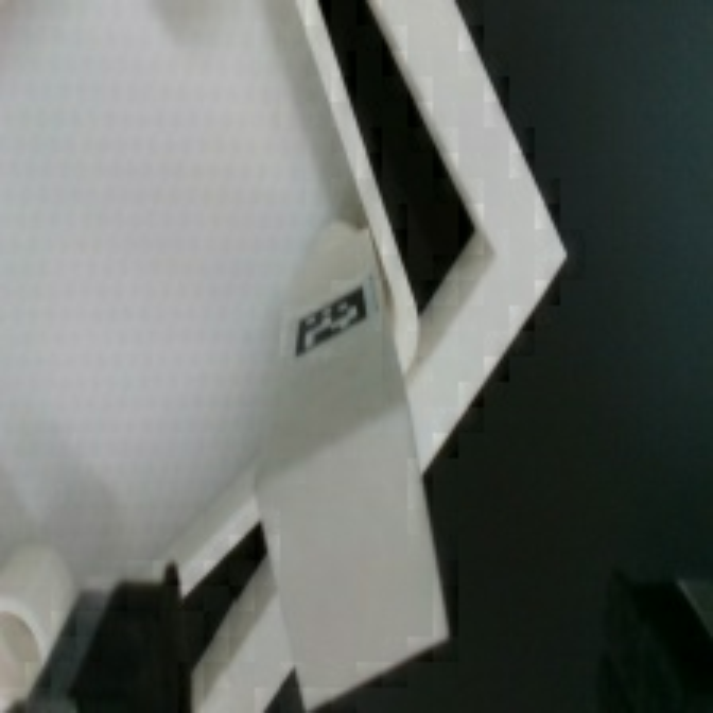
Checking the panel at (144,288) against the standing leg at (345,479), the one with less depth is the standing leg.
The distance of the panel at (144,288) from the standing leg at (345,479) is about 6.0 in.
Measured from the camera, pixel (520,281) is 7.8 in away.
